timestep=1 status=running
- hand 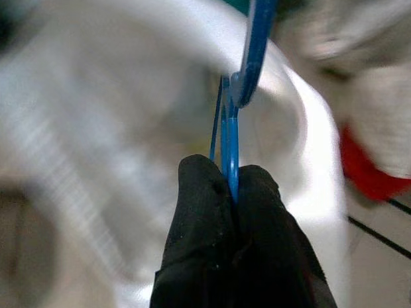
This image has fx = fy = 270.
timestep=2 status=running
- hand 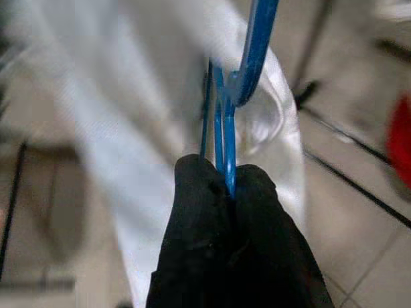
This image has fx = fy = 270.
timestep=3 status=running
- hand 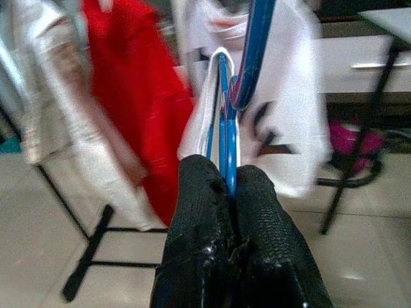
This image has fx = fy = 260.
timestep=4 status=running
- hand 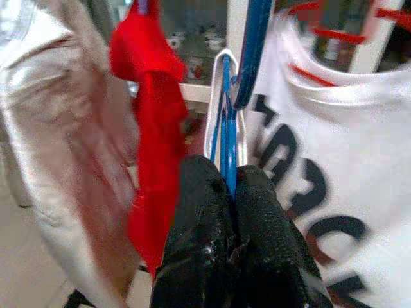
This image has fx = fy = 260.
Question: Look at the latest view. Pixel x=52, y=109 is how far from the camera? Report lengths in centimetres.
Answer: 29.4 centimeters.

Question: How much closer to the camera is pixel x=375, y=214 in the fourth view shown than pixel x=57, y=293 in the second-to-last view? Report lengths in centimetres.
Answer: 57.5 centimeters.

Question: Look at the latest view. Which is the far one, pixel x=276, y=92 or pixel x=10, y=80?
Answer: Pixel x=276, y=92.

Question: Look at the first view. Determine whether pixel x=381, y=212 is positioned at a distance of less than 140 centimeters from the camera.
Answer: Yes.

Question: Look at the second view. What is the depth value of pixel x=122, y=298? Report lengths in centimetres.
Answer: 74.3 centimeters.

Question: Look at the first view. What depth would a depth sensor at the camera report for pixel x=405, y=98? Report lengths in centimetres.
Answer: 39.9 centimeters.

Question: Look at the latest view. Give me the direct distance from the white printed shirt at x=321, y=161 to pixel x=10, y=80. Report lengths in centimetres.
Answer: 34.7 centimeters.

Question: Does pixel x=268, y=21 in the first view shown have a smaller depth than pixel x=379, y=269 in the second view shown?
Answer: Yes.

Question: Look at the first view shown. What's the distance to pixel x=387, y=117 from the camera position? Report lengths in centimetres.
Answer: 43.4 centimeters.

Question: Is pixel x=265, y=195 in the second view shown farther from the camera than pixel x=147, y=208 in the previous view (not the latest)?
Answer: No.

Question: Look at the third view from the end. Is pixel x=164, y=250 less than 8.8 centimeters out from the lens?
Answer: Yes.

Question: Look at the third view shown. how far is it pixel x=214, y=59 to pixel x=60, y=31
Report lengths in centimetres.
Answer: 36.4 centimeters.

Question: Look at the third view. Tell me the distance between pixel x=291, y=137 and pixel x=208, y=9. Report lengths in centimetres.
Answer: 25.7 centimeters.

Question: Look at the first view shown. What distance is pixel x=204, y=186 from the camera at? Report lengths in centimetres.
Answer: 7.3 centimeters.

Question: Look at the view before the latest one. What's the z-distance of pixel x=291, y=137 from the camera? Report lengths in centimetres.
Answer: 41.0 centimeters.

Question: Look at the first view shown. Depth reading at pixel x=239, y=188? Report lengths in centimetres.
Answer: 7.4 centimeters.

